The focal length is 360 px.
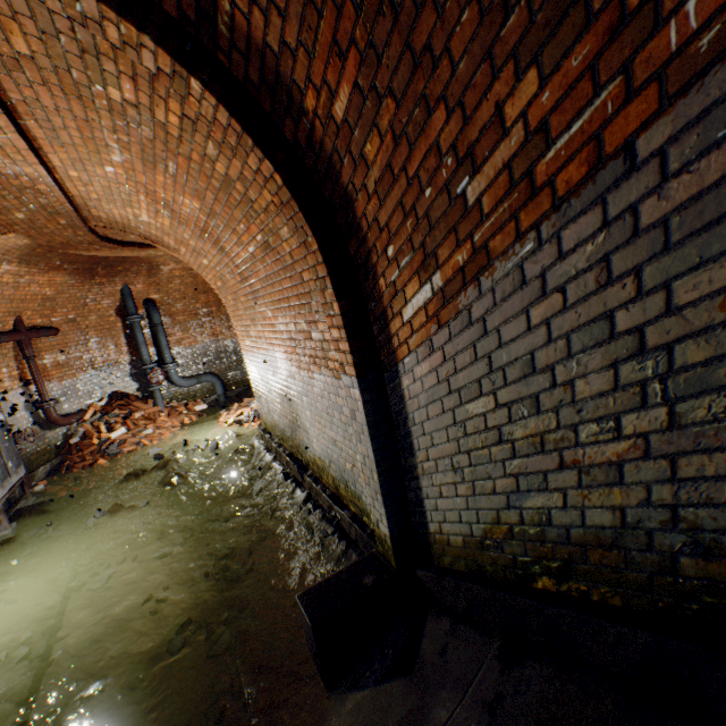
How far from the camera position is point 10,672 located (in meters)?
3.44

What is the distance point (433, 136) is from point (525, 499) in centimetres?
173

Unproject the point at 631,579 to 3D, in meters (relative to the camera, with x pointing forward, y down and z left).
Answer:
(1.41, 0.84, -1.04)

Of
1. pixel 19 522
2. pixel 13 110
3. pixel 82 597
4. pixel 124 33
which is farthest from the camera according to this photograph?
pixel 19 522

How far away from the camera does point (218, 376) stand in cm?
1151

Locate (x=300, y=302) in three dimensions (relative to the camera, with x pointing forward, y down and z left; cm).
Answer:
(353, -59, 61)

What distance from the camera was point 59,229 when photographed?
5.47 metres

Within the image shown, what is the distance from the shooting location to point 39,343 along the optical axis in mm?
8008

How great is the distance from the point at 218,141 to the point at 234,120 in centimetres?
57

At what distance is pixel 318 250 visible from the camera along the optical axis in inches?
90.9

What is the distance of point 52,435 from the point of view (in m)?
8.06

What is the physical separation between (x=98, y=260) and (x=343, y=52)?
8651 millimetres

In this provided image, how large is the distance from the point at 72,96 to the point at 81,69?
437 mm

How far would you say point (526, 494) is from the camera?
1.75m

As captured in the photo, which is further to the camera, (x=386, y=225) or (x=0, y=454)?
(x=0, y=454)

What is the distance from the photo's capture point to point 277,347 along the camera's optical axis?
4.86 m

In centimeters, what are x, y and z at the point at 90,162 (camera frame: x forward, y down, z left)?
(363, -200, 273)

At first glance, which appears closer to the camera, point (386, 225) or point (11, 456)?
point (386, 225)

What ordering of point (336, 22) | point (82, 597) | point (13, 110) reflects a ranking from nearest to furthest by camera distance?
1. point (336, 22)
2. point (13, 110)
3. point (82, 597)

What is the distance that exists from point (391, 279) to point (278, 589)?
3.46 metres

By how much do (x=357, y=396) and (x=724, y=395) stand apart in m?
1.88

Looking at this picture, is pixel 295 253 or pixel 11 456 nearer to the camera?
pixel 295 253

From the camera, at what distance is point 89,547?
5.35 meters
